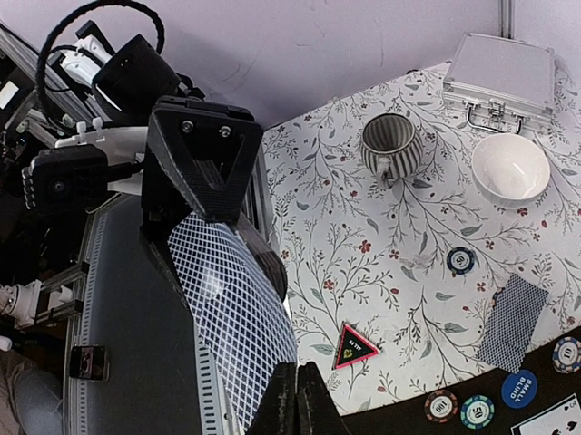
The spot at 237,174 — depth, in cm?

around 14.3 cm

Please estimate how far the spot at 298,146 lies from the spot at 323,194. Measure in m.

around 0.139 m

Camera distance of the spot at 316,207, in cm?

around 51.7 cm

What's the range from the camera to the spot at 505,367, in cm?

around 28.0 cm

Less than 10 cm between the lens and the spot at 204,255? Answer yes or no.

no

